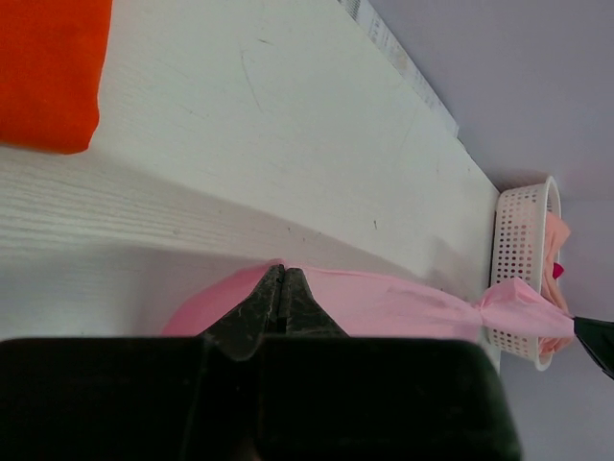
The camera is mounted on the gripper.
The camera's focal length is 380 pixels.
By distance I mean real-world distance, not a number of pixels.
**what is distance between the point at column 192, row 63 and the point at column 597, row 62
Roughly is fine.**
436 millimetres

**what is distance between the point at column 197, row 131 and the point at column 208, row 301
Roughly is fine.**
100 millimetres

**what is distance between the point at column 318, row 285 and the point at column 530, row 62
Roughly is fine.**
360 millimetres

